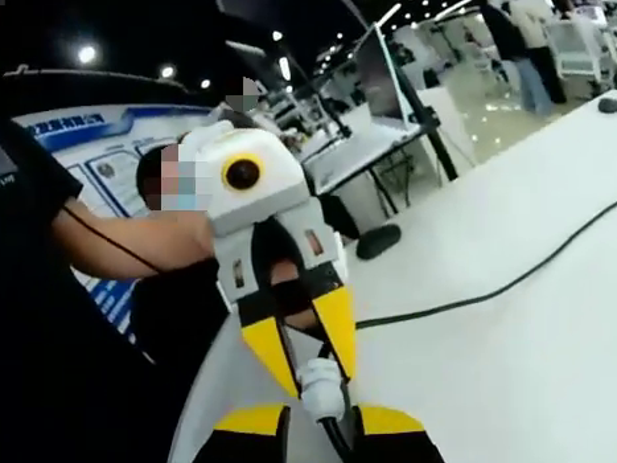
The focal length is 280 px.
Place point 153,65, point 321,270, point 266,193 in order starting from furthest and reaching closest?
point 153,65
point 266,193
point 321,270

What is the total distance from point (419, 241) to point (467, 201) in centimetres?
13.4

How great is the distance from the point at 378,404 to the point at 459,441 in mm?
111

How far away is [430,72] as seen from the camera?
4491 mm

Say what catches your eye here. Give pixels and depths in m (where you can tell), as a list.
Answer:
- short black cable [338, 439]
- gland [321, 388]: 0.109 m

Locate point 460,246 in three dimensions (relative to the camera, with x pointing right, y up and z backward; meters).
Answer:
(0.244, -0.018, -0.403)

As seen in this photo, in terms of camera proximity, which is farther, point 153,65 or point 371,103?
point 153,65

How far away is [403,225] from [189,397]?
0.489 m

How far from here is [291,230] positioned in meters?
0.189

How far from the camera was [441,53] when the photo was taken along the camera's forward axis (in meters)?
4.281

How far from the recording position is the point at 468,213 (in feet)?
1.492

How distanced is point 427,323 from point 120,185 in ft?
6.893

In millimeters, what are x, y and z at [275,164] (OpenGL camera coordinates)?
(-21, 43, -175)

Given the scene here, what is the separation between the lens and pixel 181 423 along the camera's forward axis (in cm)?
20.9

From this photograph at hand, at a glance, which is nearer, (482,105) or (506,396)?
(506,396)

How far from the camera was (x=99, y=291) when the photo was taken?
4.158 feet

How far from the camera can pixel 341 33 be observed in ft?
14.391

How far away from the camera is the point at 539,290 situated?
0.248 metres
